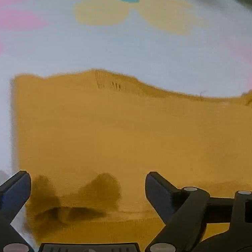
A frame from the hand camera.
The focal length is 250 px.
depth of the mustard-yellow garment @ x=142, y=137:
9 in
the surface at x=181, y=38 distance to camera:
15 in
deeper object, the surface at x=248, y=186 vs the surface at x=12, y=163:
the surface at x=248, y=186
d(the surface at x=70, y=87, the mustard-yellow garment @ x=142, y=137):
3 in
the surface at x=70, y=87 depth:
9 in
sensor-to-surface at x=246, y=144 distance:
10 in
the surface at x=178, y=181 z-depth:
8 in
